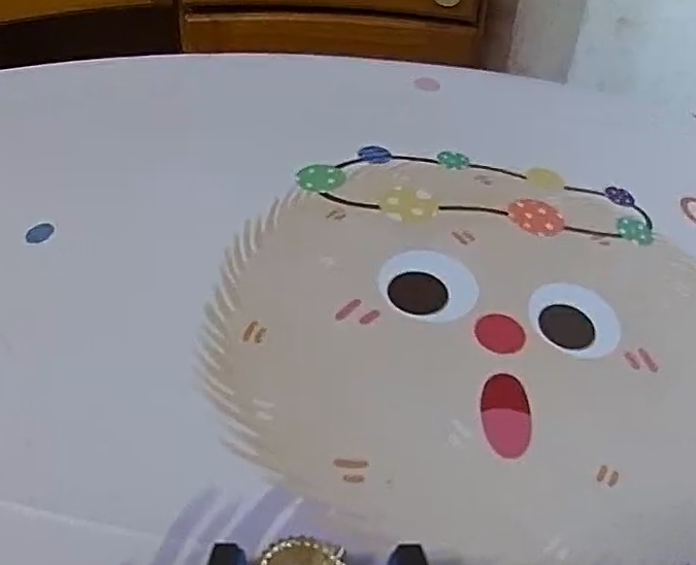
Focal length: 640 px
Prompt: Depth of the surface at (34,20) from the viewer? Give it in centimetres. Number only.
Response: 66.5

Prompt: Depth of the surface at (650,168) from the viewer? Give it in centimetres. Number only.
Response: 25.1

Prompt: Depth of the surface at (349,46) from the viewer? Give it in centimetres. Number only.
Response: 69.2

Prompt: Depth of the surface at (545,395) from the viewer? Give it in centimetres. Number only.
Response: 16.0

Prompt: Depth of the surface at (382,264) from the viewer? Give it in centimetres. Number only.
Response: 19.2

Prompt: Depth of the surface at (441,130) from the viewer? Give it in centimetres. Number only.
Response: 25.3

